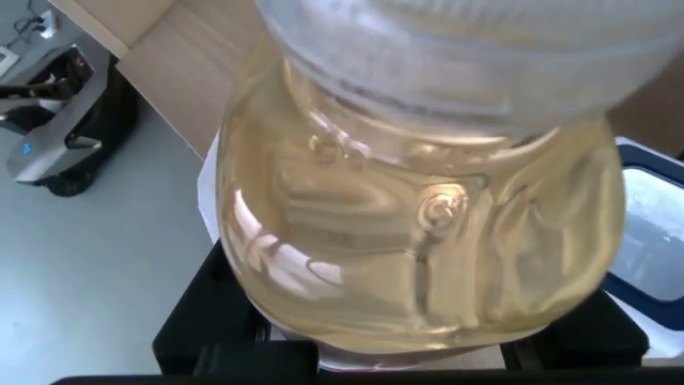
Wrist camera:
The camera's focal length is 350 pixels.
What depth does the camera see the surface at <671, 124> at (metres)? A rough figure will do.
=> 0.28
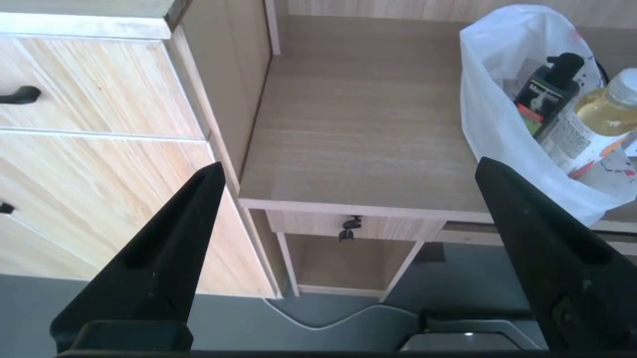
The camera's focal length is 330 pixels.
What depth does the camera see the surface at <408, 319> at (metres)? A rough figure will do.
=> 1.03
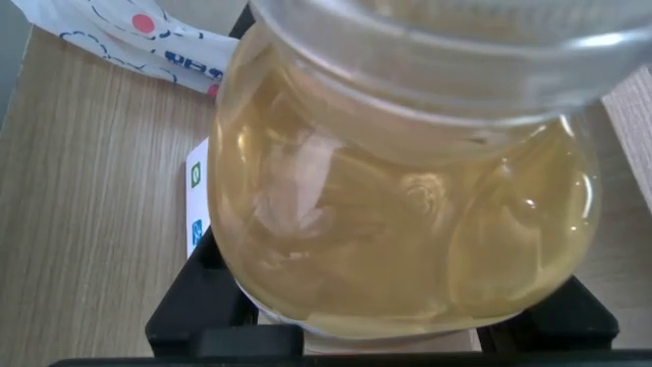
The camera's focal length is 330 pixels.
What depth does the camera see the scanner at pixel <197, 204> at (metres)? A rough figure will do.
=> 0.23
